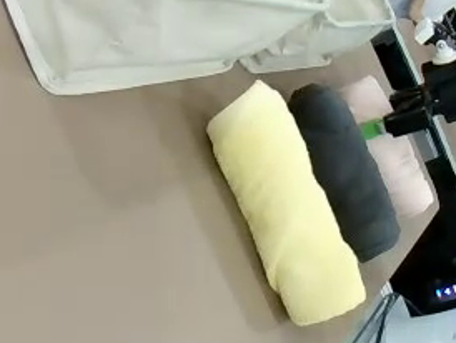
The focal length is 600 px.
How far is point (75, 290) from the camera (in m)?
0.380
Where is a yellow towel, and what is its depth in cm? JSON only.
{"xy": [260, 152], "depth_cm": 52.9}
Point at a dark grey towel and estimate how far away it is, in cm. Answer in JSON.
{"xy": [345, 169], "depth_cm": 66.3}
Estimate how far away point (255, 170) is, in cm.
53.1
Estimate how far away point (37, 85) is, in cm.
40.8
